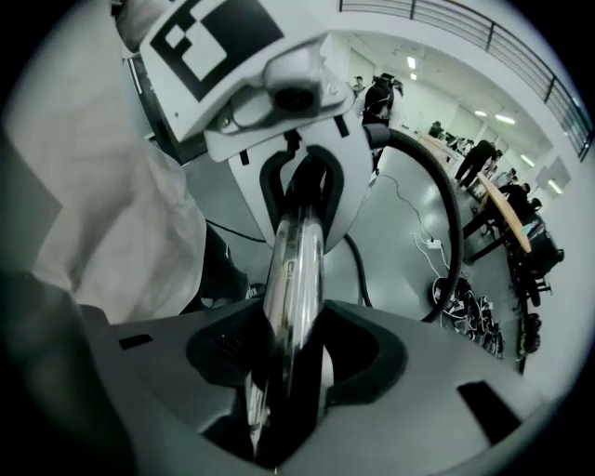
the point at (380, 211) depth value: 1.34 m
the point at (385, 276) camera depth: 0.97 m
distance from the point at (411, 259) to the point at (385, 276): 0.36 m
camera-to-point at (404, 202) distance: 1.45 m
Euclidean the point at (380, 211)–the point at (404, 202): 0.49 m
distance from camera to the point at (202, 189): 1.48 m
estimated 3D distance, the point at (202, 189) to the point at (189, 182): 0.34 m
